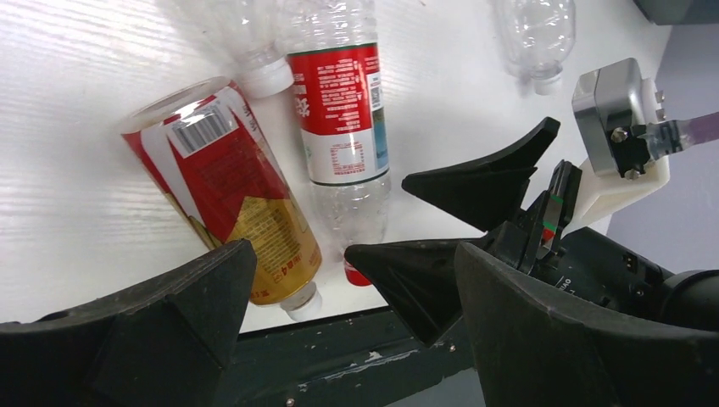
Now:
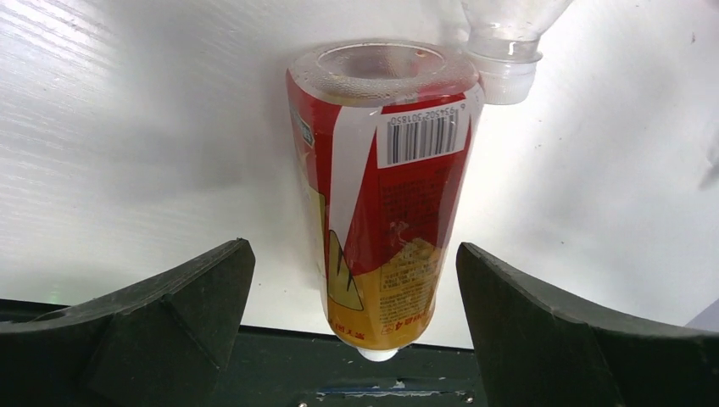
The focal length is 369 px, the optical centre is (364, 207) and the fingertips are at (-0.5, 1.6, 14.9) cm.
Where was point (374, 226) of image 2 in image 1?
[210, 199]
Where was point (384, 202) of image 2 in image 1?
[204, 180]
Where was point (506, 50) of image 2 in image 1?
[258, 60]
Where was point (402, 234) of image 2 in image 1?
[233, 197]
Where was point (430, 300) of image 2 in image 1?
[296, 241]
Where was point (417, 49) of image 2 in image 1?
[200, 84]
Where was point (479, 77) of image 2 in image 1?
[231, 82]
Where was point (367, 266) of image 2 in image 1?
[226, 230]
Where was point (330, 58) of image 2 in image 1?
[143, 112]
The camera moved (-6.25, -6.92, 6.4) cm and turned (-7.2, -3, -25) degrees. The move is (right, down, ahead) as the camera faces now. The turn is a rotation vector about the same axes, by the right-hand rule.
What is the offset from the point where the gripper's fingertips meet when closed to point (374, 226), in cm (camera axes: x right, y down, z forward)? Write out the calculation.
In image 1: (210, 199)
Lens distortion: small
Without the rotation = (210, 199) rotated by (7.2, 3, 25) degrees = (256, 94)
Parallax in y = 94 - 226 = -132 px
Pixels from centre = 94 - 207 = -113 px
Depth = (focal length × move down - pixels from centre × move ahead) / parallax = (369 × (-6.92) - (-113) × 6.4) / (-132) = (-2553.48 - (-723.2)) / (-132) = -1830.28 / (-132) = 13.9 cm
Right of the camera = (x - centre x) × depth / focal length = (374 - 364) × 13.9 / 369 = 0.4 cm
Down from the camera = (y - centre y) × depth / focal length = (226 - 207) × 13.9 / 369 = 0.7 cm
Offset = (right, down, depth) - fingertips = (0.4, 0.7, 13.9) - (-0.5, 1.6, 14.9) = (0.9, -0.9, -1.0) cm
Between the fingers? maybe
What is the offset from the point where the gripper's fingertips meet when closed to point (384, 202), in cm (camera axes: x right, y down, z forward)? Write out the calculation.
In image 1: (204, 180)
Lens distortion: small
Without the rotation = (204, 180) rotated by (7.2, 3, 25) degrees = (258, 73)
Parallax in y = 73 - 202 = -129 px
Pixels from centre = 73 - 207 = -134 px
Depth = (focal length × move down - pixels from centre × move ahead) / parallax = (369 × (-6.92) - (-134) × 6.4) / (-129) = (-2553.48 - (-857.6)) / (-129) = -1695.88 / (-129) = 13.1 cm
Right of the camera = (x - centre x) × depth / focal length = (384 - 364) × 13.1 / 369 = 0.7 cm
Down from the camera = (y - centre y) × depth / focal length = (202 - 207) × 13.1 / 369 = -0.2 cm
Offset = (right, down, depth) - fingertips = (0.7, -0.2, 13.1) - (-0.5, 1.6, 14.9) = (1.2, -1.8, -1.8) cm
Between the fingers? no
